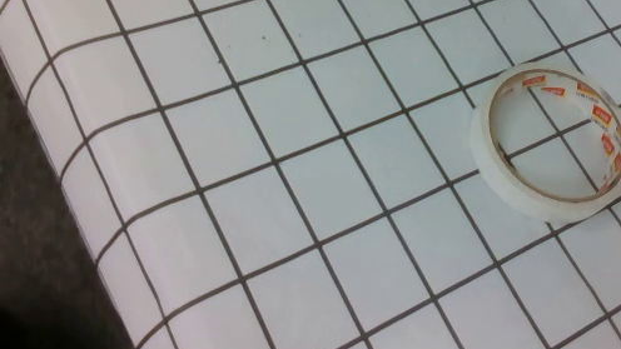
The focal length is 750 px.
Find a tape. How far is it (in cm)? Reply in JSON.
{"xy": [569, 86], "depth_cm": 45.6}
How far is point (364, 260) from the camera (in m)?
0.379
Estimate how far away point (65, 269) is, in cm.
105.7
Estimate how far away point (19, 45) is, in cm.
39.9
